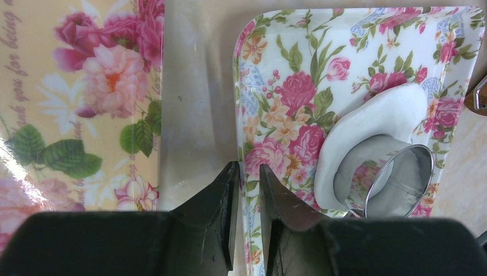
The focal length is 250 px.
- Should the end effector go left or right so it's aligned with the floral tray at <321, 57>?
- It's right for the floral tray at <321, 57>.
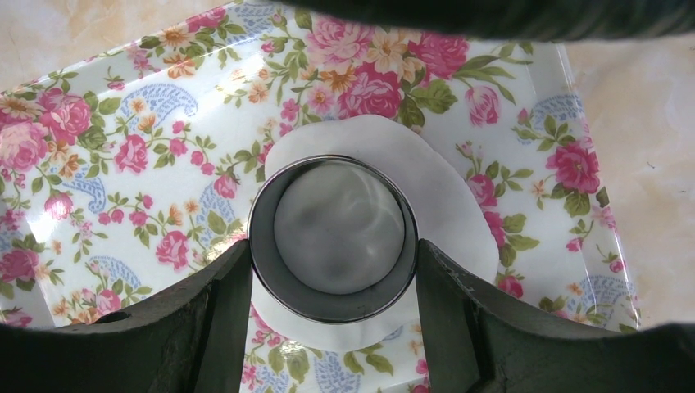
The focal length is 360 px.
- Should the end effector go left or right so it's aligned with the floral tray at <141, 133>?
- It's left for the floral tray at <141, 133>.
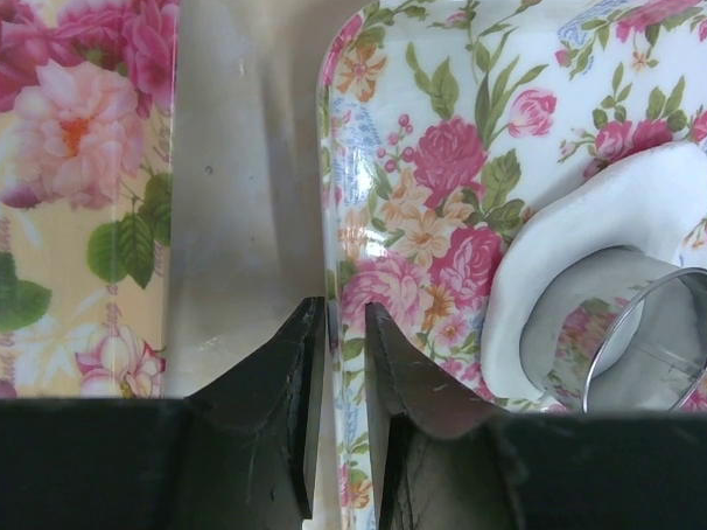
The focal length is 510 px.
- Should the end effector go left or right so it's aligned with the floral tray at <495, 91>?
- It's right for the floral tray at <495, 91>.
